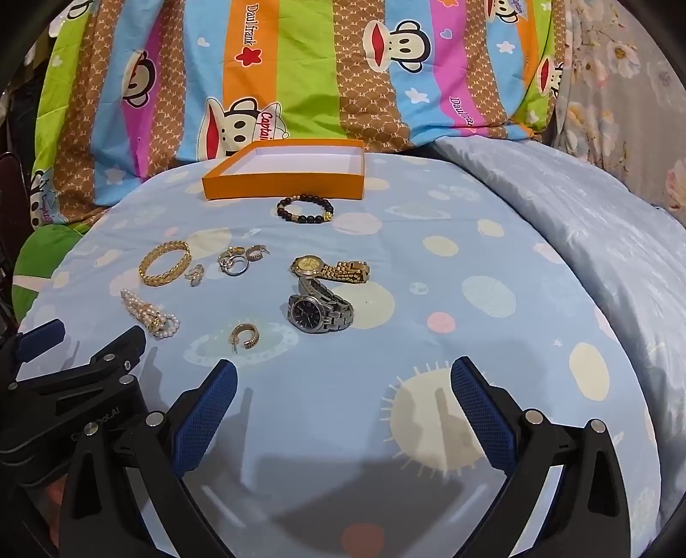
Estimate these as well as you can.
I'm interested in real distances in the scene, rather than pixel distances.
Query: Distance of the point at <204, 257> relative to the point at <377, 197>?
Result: 20.9 cm
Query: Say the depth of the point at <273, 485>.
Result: 9.8 cm
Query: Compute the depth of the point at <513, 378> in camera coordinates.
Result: 13.8 cm
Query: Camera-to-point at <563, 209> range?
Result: 27.0 cm
